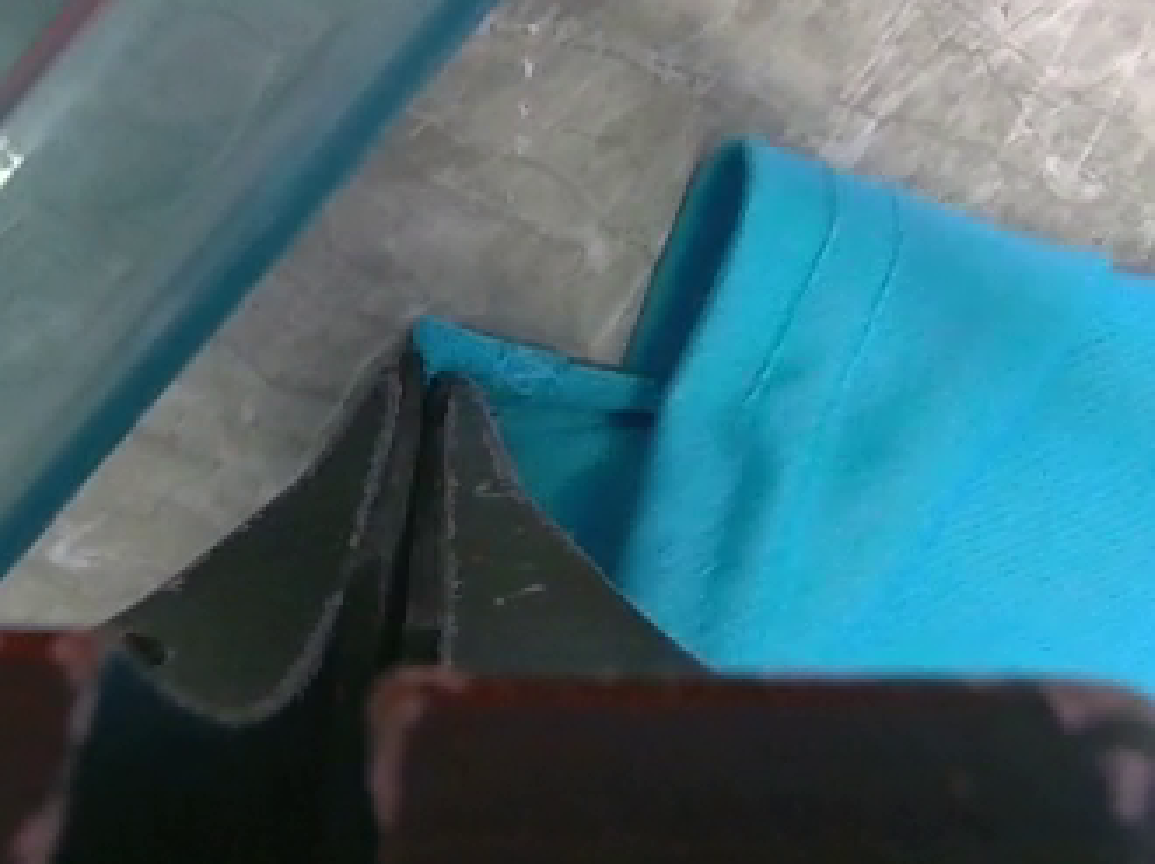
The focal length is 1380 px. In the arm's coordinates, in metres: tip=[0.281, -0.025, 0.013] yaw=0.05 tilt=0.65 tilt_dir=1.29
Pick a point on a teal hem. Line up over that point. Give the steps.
Teal hem: pixel (561, 407)
Going straight down, the gripper lands at: (425, 391)
Gap right in the picture: about 0.016 m
Gap up in the picture: about -0.003 m
Picture right, in the arm's axes = (cos(yaw), sin(yaw)) = (cos(0.05), sin(0.05)) = (0.999, 0.050)
Picture up, in the arm's axes = (-sin(yaw), cos(yaw)) = (-0.050, 0.999)
Move = gap right * picture right + gap up * picture up = 0.016 * (0.999, 0.050) + (-0.003) * (-0.050, 0.999) = (0.016, -0.002) m
Target = tip + move = (0.281, -0.025) + (0.016, -0.002) = (0.297, -0.027) m
Length of the move = sqrt(0.016^2 + (-0.002)^2) = 0.016 m
Lined up before moving (within 0.02 m)? 0.016 < 0.02, so yes
